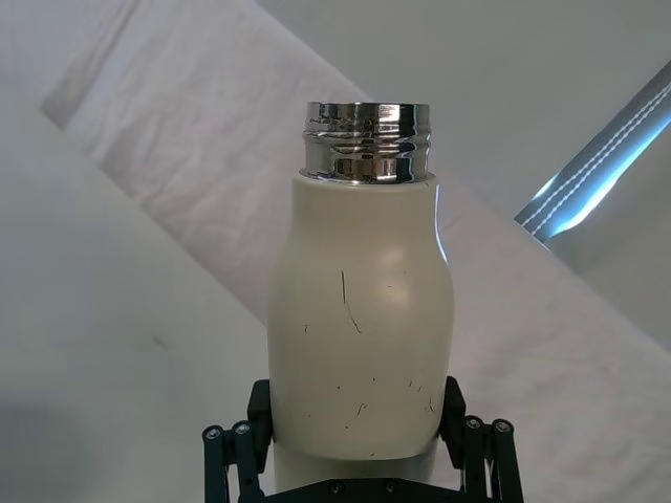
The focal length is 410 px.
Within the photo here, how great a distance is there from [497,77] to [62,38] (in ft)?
2.369

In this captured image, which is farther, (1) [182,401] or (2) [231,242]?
(2) [231,242]

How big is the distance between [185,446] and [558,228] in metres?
0.663

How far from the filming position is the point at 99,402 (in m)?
0.303

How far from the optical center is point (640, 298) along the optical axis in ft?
2.410

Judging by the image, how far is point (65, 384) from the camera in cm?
29.6

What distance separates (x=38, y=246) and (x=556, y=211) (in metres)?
0.728

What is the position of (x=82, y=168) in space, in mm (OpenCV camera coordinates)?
(-343, -120, 547)

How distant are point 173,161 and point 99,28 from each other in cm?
23.4

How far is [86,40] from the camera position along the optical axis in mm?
627

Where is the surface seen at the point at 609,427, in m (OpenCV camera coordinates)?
(0.345, 0.216, 0.522)

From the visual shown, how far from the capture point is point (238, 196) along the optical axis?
23.62 inches

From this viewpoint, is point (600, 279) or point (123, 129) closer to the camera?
point (123, 129)

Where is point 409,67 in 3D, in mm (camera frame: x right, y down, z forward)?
(133, -361, 778)

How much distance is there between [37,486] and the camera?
0.779 ft

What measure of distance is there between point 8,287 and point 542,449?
0.622 m

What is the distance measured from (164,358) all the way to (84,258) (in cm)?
13.7

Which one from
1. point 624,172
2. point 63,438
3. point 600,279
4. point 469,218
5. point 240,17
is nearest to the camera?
point 63,438

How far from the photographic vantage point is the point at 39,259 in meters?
0.373

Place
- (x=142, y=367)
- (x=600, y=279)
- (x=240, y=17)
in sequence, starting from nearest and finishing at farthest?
(x=142, y=367)
(x=240, y=17)
(x=600, y=279)

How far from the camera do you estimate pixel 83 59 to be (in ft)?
2.076

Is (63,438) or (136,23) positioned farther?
(136,23)

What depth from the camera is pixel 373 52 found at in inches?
31.25
